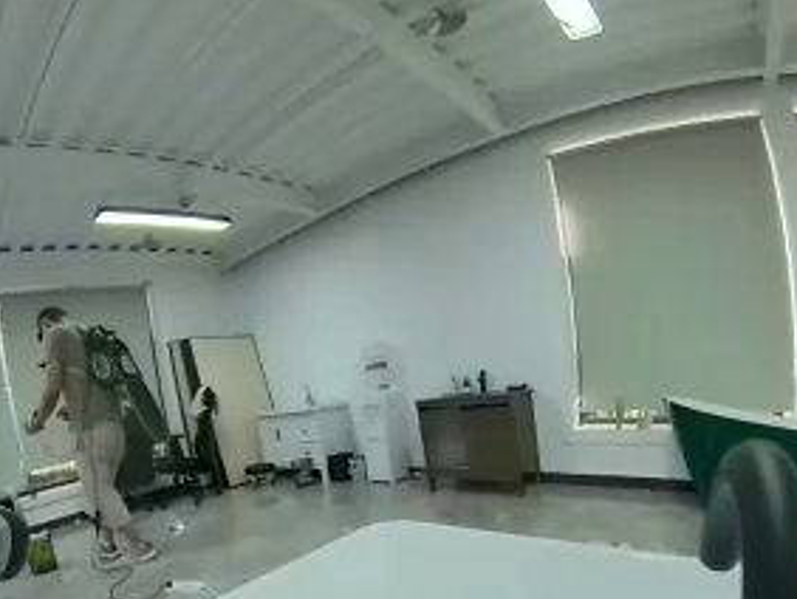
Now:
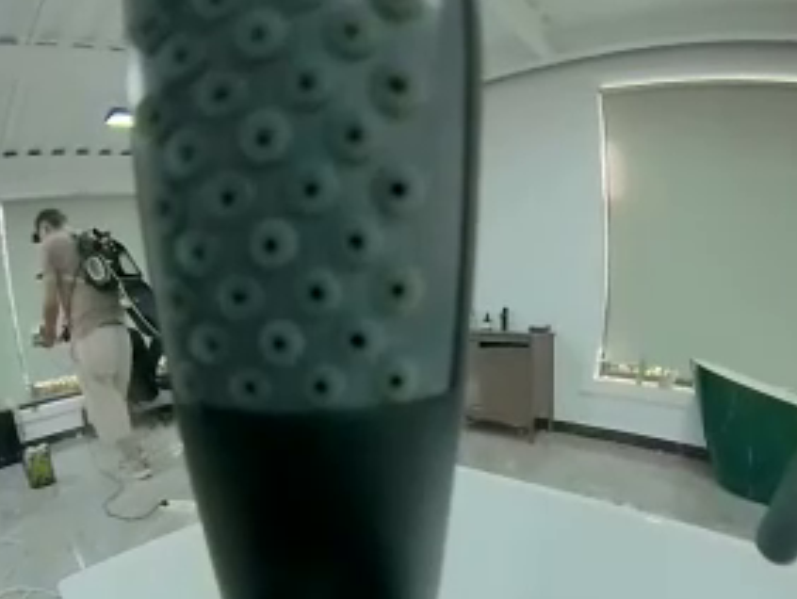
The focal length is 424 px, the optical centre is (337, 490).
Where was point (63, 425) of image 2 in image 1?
[61, 511]
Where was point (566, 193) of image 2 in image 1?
[528, 257]
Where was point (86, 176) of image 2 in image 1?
[76, 271]
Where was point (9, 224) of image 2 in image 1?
[5, 317]
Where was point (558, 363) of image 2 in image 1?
[538, 417]
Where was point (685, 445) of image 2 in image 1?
[669, 480]
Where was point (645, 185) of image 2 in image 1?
[602, 239]
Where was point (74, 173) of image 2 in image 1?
[65, 268]
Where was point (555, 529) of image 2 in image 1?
[549, 576]
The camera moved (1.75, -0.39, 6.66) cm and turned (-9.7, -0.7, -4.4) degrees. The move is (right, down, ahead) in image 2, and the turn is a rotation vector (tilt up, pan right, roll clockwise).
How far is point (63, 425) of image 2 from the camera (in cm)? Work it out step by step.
Same point in image 1: (61, 511)
Lens distortion: too large to triangulate
Estimated depth ~ 420.2 cm
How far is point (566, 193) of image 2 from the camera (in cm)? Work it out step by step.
Same point in image 1: (528, 257)
Lens distortion: too large to triangulate
Estimated depth ~ 264.0 cm
